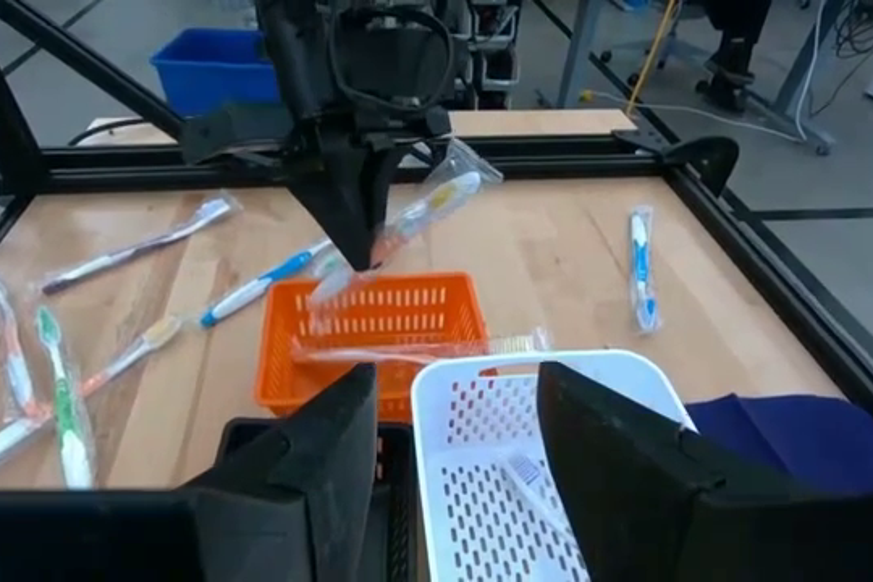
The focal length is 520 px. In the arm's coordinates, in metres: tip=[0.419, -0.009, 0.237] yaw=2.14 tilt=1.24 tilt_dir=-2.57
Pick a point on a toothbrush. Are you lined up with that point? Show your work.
Toothbrush: at (526, 479)
Where the gripper would land, going straight down: below the picture
Error right in the picture ≈ 0.066 m
Error up in the picture ≈ 0.110 m
Picture right, in the arm's axes = (cos(yaw), sin(yaw)) = (cos(2.14), sin(2.14)) = (-0.539, 0.842)
Picture up, in the arm's axes = (-sin(yaw), cos(yaw)) = (-0.842, -0.539)
Move = error right · picture right + error up · picture up = 0.066 · (-0.539, 0.842) + 0.110 · (-0.842, -0.539) = (-0.128, -0.004) m
Goal = tip + move = (0.419, -0.009) + (-0.128, -0.004) = (0.291, -0.013) m
Distance to move = √((-0.128)² + (-0.004)²) = 0.128 m
Lined up (within 0.02 m)? 0.128 ≥ 0.02, so no
